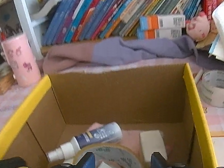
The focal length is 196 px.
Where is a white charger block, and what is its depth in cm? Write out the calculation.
Pixel: (152, 146)
Edges: (141, 147), (164, 143)
Span in pixels = sqrt((164 - 141)^2 + (147 - 143)^2) = 23 px
Real span ≈ 3.1 cm
Distance from the camera = focal length * real span / span in pixels = 196 * 3.1 / 23 = 26.4 cm
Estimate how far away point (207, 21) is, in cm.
53.0
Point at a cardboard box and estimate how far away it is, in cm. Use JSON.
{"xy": [196, 103], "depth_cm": 20.6}
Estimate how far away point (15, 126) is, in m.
0.23
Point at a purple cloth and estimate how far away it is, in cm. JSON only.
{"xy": [128, 53], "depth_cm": 56.9}
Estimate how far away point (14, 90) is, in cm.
56.7
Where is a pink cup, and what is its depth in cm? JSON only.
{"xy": [20, 64], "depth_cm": 52.7}
